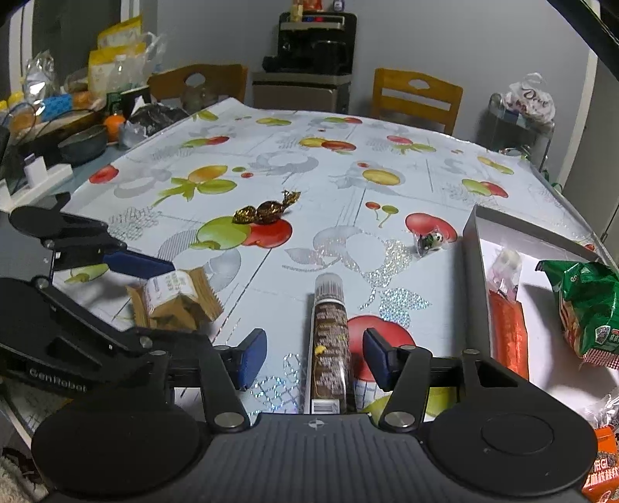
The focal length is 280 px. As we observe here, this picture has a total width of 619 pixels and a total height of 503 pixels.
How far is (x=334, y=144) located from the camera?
0.477m

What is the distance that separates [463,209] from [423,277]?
0.162 m

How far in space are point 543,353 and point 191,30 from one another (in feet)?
6.833

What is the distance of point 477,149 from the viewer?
1.887 feet

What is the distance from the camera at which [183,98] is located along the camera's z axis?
60.9cm

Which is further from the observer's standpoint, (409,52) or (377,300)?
(409,52)

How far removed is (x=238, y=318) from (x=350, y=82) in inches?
58.04

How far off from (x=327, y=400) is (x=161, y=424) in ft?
0.336

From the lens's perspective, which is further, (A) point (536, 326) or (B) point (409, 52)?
(B) point (409, 52)

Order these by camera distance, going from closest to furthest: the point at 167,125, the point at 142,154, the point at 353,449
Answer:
the point at 353,449, the point at 142,154, the point at 167,125

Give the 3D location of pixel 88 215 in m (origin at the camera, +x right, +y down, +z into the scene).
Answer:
(-0.297, -0.063, 0.285)

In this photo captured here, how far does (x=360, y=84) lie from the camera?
1283 millimetres

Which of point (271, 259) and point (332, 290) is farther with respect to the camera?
point (271, 259)

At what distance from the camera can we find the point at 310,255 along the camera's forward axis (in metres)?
0.246

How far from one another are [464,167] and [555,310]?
34.5 cm

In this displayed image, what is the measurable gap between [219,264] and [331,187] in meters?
0.179

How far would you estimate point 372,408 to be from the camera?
146 mm

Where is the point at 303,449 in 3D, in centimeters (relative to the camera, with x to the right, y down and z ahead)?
(-0.2, 3.5, 4.6)

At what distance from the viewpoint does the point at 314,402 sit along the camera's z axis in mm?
136

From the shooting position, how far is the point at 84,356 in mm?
85

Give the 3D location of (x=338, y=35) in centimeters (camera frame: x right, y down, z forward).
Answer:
(10.8, -110.8, 107.1)

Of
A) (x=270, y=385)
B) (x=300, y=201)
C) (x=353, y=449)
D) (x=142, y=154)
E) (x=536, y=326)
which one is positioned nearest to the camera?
(x=353, y=449)

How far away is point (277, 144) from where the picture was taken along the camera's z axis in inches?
18.37
